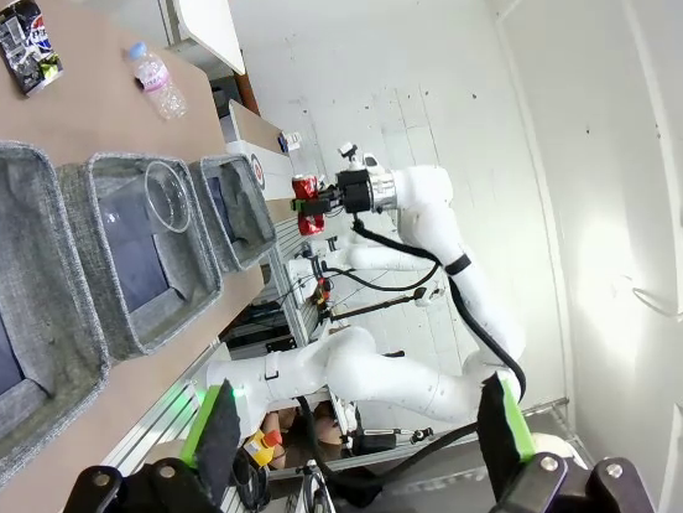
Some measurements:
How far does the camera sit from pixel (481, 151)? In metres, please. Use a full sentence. The scene depth at pixel (481, 151) is 3.44 m.
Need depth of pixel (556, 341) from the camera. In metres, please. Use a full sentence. The distance between the lens and pixel (556, 341) is 3.64 m.
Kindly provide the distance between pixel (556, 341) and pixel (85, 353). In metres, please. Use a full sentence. As the crow flies, pixel (556, 341) to pixel (85, 353) is 3.97 m.
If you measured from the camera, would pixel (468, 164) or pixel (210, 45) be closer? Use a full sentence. In the comparison between pixel (468, 164) and pixel (210, 45), the closer to the camera is pixel (210, 45).
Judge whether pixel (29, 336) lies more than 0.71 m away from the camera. no
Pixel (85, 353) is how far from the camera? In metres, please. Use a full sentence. The distance between the lens and pixel (85, 353) is 0.35 m.
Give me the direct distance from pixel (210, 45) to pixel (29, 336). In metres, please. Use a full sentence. The vector from pixel (210, 45) to pixel (29, 336) has a length of 1.12 m.
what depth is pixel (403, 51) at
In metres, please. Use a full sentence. The distance from the camera to pixel (403, 51) is 3.33 m.
